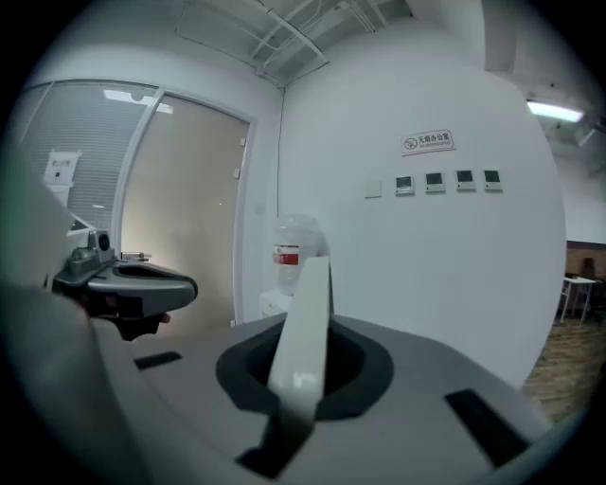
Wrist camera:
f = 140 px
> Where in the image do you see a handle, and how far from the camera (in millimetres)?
column 305, row 322, 72 millimetres
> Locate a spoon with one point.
I can't answer that: there isn't a spoon in the photo.
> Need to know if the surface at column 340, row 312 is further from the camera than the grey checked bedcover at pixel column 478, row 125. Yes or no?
There isn't a grey checked bedcover in this view.
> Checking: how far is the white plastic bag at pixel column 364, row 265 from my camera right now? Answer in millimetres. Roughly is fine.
This photo doesn't show any white plastic bag.
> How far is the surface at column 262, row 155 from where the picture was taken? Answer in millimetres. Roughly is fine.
The surface at column 262, row 155 sits about 1273 millimetres away.
